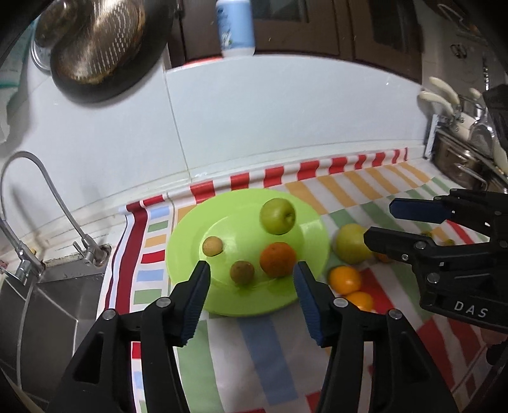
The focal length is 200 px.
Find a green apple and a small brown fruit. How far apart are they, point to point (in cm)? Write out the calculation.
Green apple: pixel (277, 215), depth ≈ 24.9 cm
Small brown fruit: pixel (212, 246), depth ≈ 24.6 cm
Offset across the image ≈ 9.3 cm
Depth offset = 24.9 - 24.6 = 0.3 cm
Straight-line distance = √(offset across the image² + depth offset²) = √(9.3² + 0.3²) = 9.3 cm
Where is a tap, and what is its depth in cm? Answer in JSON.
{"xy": [94, 255], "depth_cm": 27.2}
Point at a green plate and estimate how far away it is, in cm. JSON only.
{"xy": [230, 215], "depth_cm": 31.2}
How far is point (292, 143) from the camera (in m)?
0.358
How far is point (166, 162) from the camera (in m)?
0.318
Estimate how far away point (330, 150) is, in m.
0.381
